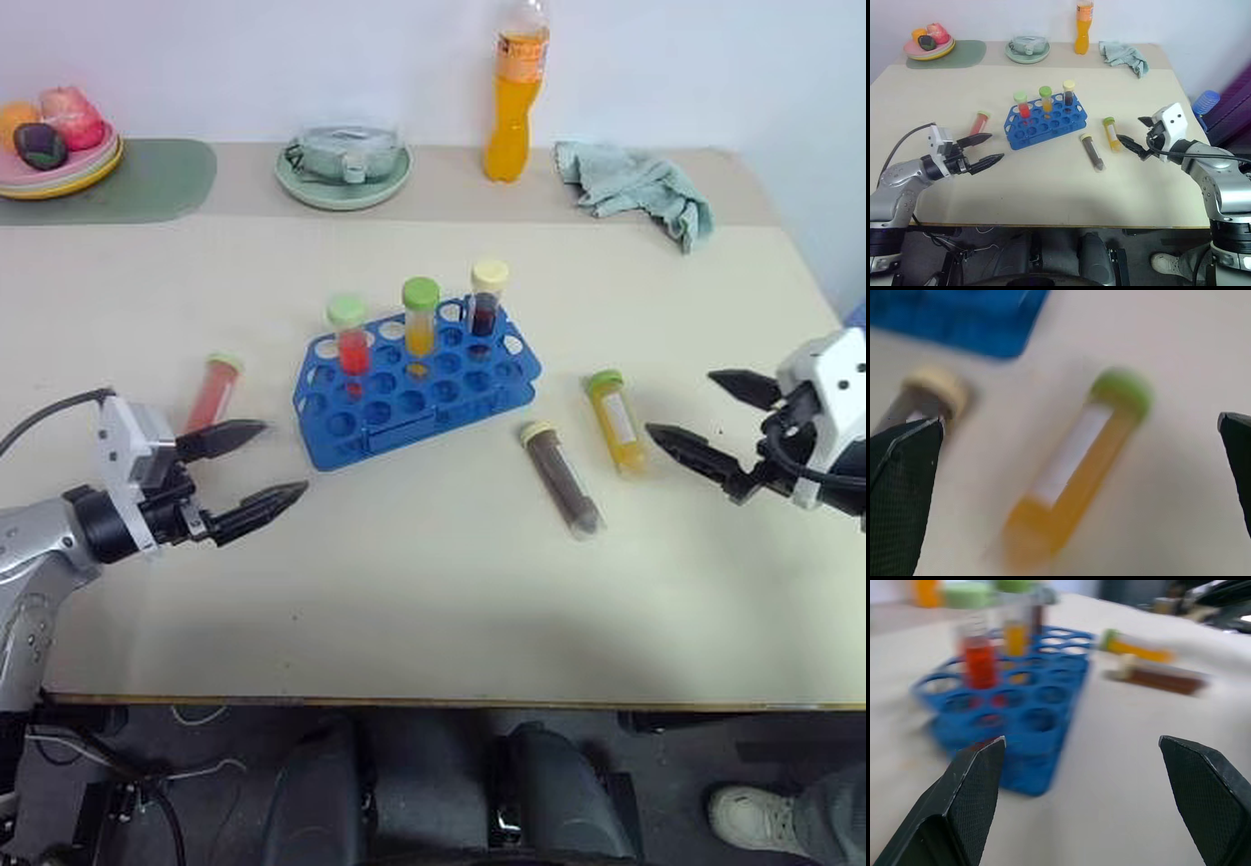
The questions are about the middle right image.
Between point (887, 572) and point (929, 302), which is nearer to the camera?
point (887, 572)

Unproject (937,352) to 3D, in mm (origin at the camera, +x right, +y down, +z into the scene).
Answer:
(-79, -52, 248)

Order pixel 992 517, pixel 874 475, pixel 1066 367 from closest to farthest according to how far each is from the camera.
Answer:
pixel 874 475 → pixel 992 517 → pixel 1066 367

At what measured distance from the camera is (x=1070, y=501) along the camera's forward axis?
0.189 meters

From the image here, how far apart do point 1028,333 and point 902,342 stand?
82mm

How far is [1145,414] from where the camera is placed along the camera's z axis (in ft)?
0.759

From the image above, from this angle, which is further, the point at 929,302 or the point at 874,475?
the point at 929,302

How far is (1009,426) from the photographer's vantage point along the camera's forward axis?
0.224 metres

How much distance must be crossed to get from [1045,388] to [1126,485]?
0.077 metres

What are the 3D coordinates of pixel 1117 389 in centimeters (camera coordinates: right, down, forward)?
(3.1, -2.4, 21.6)

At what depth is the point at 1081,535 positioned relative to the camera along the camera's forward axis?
0.192 meters

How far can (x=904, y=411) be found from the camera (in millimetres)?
207

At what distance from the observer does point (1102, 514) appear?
19.8 cm

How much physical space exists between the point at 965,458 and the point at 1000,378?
58 millimetres

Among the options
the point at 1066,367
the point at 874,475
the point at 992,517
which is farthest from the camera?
the point at 1066,367

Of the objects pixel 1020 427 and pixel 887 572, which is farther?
pixel 1020 427

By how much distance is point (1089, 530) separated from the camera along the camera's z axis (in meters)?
0.193

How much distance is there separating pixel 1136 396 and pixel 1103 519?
7.0 centimetres

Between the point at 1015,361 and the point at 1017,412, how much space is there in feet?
0.130

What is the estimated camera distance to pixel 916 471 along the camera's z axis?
8.2 centimetres

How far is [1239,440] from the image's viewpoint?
0.309 feet

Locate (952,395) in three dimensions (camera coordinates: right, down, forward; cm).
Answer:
(-5.8, -2.0, 21.1)
